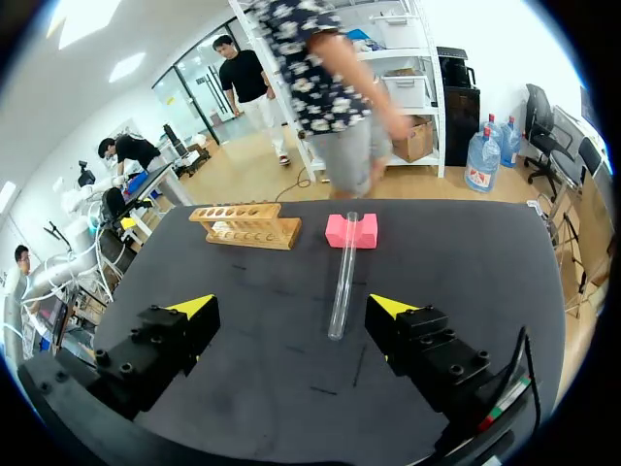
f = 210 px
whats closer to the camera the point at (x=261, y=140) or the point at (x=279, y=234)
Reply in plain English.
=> Of the two, the point at (x=261, y=140) and the point at (x=279, y=234), the one nearest the camera is the point at (x=279, y=234).
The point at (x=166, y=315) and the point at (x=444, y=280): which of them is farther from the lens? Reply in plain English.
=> Measured from the camera, the farther of the point at (x=166, y=315) and the point at (x=444, y=280) is the point at (x=444, y=280).
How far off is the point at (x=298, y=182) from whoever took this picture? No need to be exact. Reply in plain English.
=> The estimated depth of the point at (x=298, y=182) from the camera is 77 inches.
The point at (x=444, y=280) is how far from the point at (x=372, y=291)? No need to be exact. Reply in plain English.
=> From the point at (x=372, y=291) to the point at (x=444, y=280) it is 4 inches.
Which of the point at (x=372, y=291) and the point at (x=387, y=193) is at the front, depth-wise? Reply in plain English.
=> In the depth comparison of the point at (x=372, y=291) and the point at (x=387, y=193), the closer one is the point at (x=372, y=291).
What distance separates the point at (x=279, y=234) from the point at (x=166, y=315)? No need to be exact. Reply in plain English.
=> The distance separating the point at (x=279, y=234) and the point at (x=166, y=315) is roughly 12 inches.
